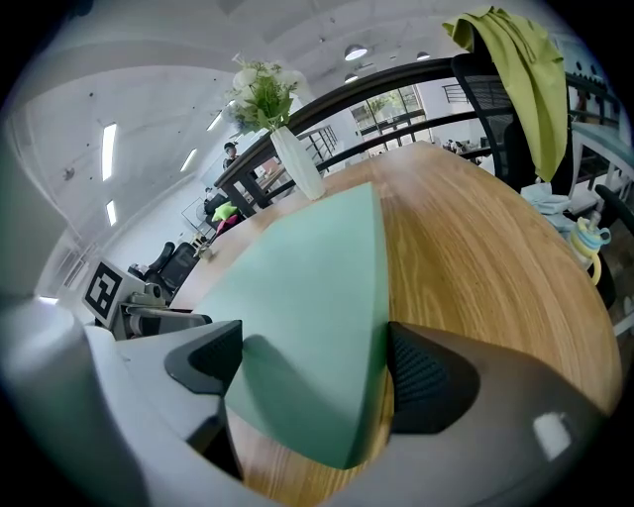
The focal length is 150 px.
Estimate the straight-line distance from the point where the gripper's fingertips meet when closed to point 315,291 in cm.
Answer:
2.6

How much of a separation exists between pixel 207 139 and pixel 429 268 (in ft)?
19.974

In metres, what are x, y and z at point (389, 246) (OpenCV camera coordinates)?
(0.097, -0.006, 0.182)

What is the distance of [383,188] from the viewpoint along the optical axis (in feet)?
0.915

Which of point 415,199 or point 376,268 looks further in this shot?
point 415,199

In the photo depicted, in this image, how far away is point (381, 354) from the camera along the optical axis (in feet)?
0.224

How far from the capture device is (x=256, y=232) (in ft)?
1.642

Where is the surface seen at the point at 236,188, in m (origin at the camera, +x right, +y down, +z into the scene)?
(-0.436, -0.343, 0.736)

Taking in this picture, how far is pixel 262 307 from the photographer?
0.112 meters

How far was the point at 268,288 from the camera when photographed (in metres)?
0.124

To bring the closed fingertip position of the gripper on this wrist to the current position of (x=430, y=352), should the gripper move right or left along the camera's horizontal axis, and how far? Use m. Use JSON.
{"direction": "right", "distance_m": 0.053}

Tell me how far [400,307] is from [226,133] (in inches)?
228.25

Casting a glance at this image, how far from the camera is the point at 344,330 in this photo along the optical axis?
7.4 cm

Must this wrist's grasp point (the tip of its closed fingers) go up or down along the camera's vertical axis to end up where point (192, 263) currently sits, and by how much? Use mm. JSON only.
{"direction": "down", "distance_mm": 76}

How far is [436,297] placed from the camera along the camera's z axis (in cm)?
11.3

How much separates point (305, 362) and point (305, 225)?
141mm

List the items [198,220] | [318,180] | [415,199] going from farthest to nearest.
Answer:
[198,220] > [318,180] > [415,199]

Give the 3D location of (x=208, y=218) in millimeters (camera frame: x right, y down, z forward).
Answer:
(-1480, -448, 1795)

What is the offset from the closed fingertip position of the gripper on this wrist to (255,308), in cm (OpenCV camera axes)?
(-4.3, -0.5, 0.8)

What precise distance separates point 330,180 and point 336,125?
6.201m

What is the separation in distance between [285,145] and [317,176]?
0.374 feet

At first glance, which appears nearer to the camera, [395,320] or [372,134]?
[395,320]

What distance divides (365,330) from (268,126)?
1.349 feet

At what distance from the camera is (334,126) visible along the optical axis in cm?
467.0

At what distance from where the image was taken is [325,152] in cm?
324.5

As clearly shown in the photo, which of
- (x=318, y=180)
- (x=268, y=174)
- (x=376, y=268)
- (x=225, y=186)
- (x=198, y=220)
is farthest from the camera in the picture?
(x=198, y=220)

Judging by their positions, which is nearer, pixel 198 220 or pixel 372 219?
pixel 372 219
